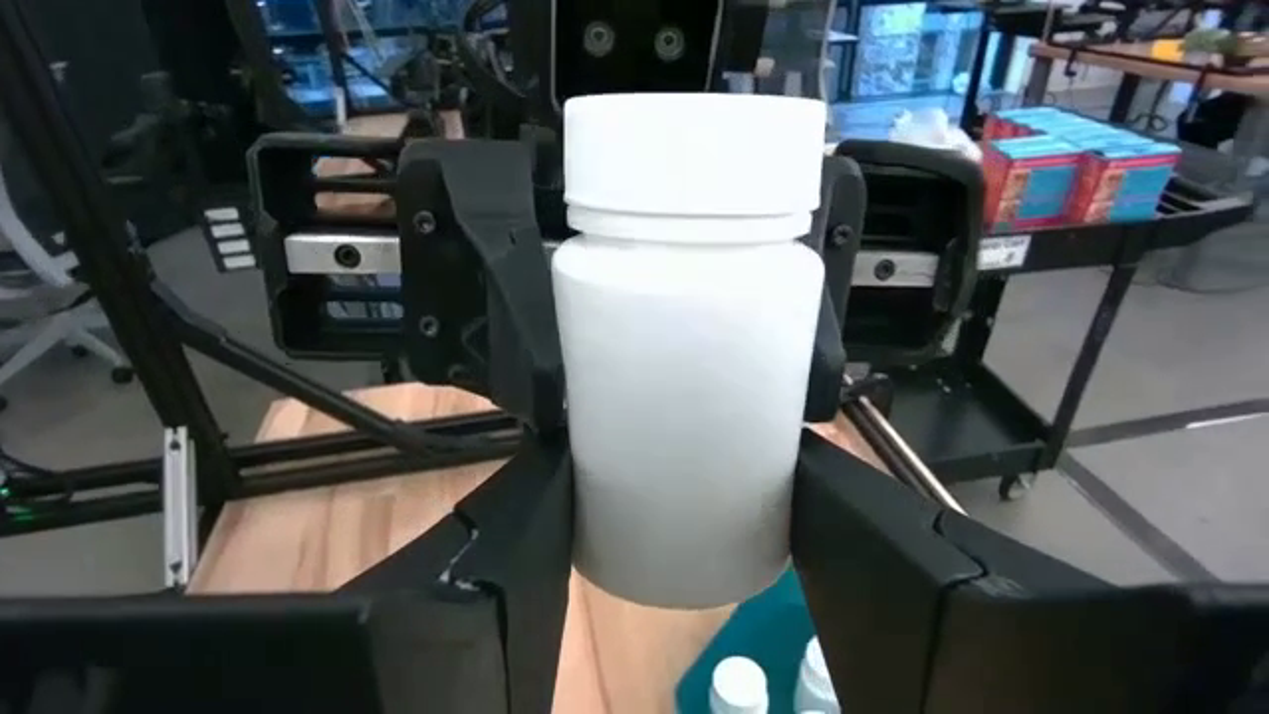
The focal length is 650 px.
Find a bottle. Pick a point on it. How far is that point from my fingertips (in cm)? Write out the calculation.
Where the fingertips would meet: pixel (693, 463), depth ≈ 10.9 cm
Bottle: pixel (685, 276), depth ≈ 7.9 cm
Ahead = object depth − fingertip depth = 7.9 − 10.9 = -3.0 cm
Right of the fingertips ≈ -0.4 cm
Down from the fingertips ≈ -2.8 cm
Distance = √(ahead² + right² + down²) = √((-3.0)² + (-0.4)² + (-2.8)²) = 4.1 cm
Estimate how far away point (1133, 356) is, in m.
2.359
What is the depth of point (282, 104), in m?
2.103
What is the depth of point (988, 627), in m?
0.056
